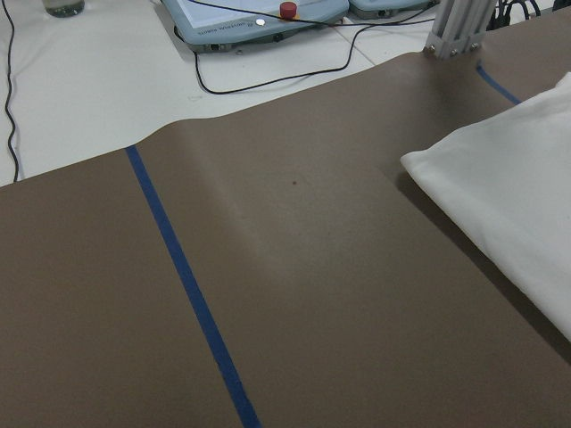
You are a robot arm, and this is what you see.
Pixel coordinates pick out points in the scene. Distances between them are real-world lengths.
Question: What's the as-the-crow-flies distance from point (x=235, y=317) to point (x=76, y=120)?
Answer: ~427 mm

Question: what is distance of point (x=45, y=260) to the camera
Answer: It's roughly 326 mm from the lens.

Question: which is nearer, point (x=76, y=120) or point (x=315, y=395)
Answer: Point (x=315, y=395) is nearer the lens.

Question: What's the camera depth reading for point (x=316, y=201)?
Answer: 368 mm.

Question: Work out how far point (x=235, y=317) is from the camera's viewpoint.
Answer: Around 301 mm.

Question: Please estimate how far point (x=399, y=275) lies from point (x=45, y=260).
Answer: About 279 mm apart.

